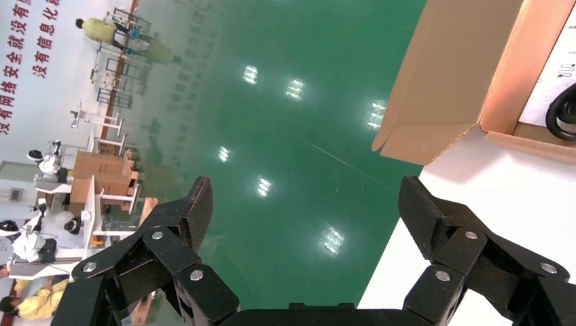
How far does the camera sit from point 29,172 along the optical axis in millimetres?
3597

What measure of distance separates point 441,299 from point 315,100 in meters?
1.088

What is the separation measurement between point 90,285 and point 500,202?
302 mm

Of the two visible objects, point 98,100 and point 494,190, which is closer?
point 494,190

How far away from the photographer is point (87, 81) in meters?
3.574

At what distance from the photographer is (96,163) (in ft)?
9.507

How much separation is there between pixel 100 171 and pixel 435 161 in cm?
328.6

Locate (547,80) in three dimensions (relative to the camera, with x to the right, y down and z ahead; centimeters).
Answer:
(21.6, -7.2, 24.4)

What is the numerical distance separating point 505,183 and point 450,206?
0.602 ft

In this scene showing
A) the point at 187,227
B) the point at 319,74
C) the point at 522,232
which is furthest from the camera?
the point at 319,74

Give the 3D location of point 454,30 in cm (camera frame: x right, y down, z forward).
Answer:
(16.7, -13.8, 29.7)

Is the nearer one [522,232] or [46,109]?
[522,232]

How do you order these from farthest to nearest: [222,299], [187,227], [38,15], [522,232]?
[38,15] → [522,232] → [187,227] → [222,299]

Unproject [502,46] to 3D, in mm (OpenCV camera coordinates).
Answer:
(171, -96, 233)

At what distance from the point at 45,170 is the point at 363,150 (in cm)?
328.9

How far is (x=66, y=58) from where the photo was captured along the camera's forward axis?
340.0 centimetres

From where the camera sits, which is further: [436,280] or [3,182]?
[3,182]

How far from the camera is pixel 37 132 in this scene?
3.513 m

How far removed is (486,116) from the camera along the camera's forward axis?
0.241 m

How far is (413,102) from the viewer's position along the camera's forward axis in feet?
1.092

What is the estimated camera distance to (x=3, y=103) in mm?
3279

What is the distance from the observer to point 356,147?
960mm

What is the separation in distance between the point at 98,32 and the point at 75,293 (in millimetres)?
4119
